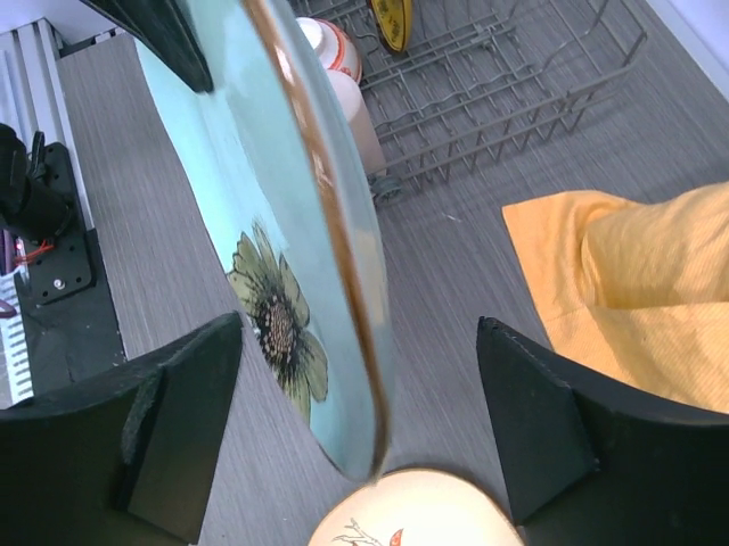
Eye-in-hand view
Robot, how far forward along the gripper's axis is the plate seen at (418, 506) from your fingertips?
I'd say 0.9 centimeters.

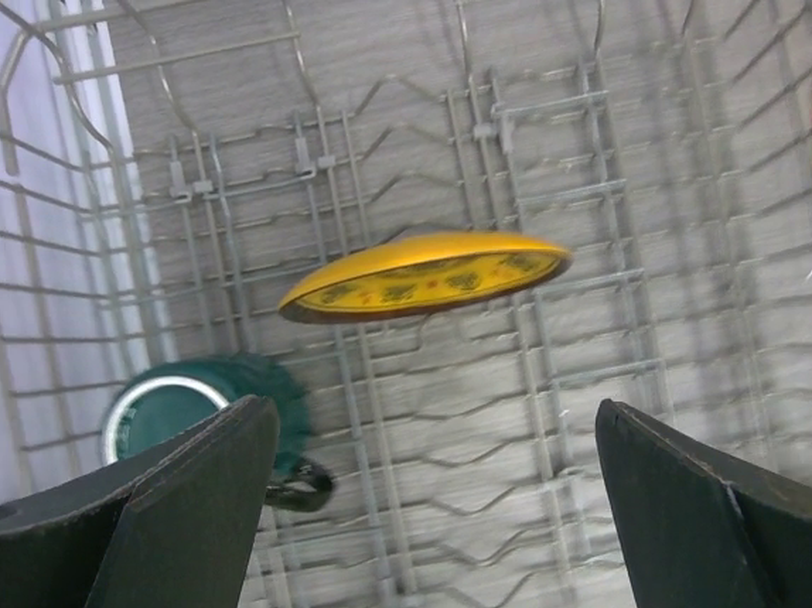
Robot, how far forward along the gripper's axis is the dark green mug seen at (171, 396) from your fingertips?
I'd say 7.4 centimeters.

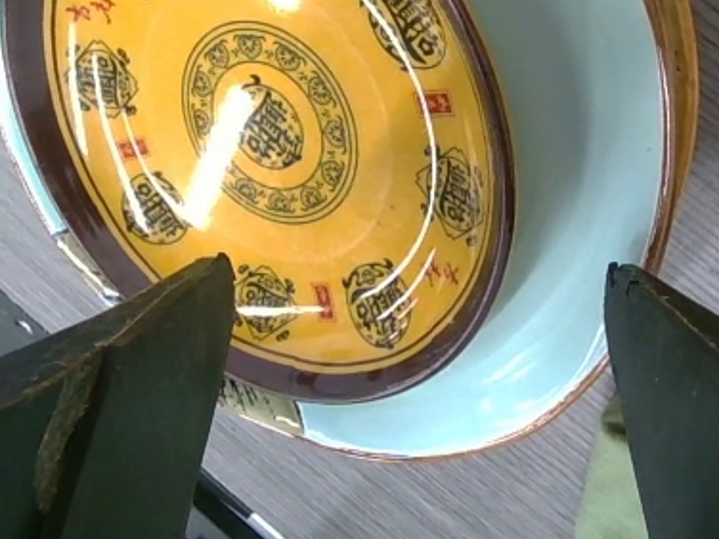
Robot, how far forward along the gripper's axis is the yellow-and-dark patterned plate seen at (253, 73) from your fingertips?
I'd say 5.9 centimeters.

